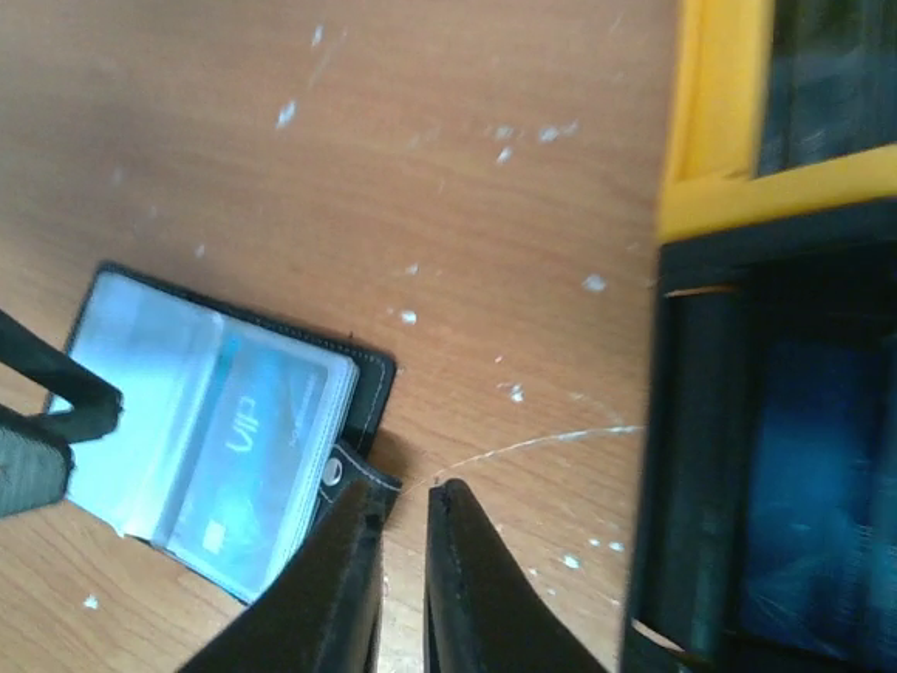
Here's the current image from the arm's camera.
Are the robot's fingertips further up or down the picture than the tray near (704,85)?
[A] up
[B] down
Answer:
[B] down
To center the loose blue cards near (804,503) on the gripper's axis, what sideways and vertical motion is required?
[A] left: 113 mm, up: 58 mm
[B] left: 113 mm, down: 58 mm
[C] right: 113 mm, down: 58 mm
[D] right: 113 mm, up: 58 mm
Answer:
[C] right: 113 mm, down: 58 mm
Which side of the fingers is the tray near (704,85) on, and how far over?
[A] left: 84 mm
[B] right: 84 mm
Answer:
[B] right: 84 mm
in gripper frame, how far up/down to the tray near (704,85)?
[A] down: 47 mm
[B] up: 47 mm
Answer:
[B] up: 47 mm
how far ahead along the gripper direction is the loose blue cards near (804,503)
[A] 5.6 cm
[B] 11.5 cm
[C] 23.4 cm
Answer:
[A] 5.6 cm
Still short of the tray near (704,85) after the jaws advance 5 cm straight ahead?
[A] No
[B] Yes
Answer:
[B] Yes
